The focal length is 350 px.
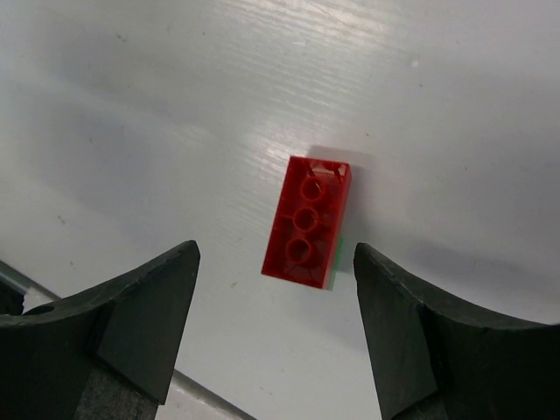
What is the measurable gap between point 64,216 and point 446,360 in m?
0.309

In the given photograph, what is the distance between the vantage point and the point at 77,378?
0.066m

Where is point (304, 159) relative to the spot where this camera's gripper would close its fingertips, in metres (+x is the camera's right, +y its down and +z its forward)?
(0.014, -0.043, 0.028)

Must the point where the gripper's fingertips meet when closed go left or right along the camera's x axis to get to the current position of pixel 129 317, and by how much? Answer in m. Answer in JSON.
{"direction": "left", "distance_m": 0.035}

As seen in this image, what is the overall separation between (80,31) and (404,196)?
0.232 metres

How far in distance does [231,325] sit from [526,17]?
9.68 inches

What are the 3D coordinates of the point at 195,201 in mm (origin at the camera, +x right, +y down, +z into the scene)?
(-62, -4, 232)

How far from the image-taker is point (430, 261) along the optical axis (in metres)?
0.189

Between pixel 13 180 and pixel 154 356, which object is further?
pixel 13 180

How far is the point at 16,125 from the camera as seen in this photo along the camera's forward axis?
0.892ft

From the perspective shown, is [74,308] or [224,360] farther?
[224,360]

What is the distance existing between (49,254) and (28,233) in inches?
1.10

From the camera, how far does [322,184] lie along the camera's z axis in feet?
0.568

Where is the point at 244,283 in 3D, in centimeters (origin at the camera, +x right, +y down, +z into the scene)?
(-2.9, 5.2, 23.8)

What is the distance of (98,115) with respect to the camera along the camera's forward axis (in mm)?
239

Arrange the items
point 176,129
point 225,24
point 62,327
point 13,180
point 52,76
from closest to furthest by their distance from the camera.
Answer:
1. point 62,327
2. point 225,24
3. point 176,129
4. point 52,76
5. point 13,180

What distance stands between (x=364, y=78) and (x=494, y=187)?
84 mm

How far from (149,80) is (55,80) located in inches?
3.29

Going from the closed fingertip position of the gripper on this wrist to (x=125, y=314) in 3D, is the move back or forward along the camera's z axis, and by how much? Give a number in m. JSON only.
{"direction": "back", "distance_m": 0.065}

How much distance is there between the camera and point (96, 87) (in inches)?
9.17

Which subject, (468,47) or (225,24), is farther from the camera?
(225,24)

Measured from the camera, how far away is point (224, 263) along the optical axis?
239 millimetres

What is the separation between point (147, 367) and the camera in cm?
9.8

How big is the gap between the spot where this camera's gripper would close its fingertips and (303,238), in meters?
0.026

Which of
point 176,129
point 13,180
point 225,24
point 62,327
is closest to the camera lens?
point 62,327

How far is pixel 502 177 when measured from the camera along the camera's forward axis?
0.165m

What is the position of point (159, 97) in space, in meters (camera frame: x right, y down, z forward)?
(-0.081, -0.071, 0.218)
